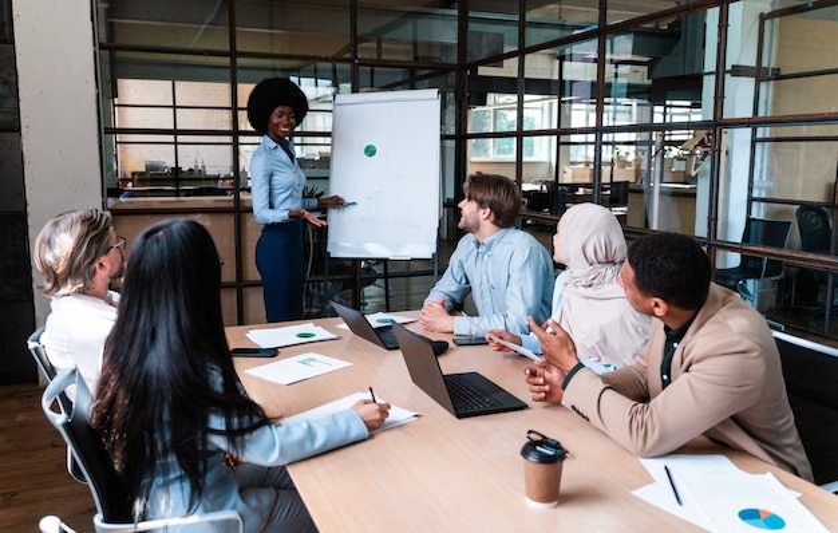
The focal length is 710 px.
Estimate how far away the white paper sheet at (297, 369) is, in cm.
217.2
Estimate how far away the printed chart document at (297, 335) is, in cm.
256.8
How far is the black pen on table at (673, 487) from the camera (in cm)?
136.8
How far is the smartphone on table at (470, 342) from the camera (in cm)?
244.5
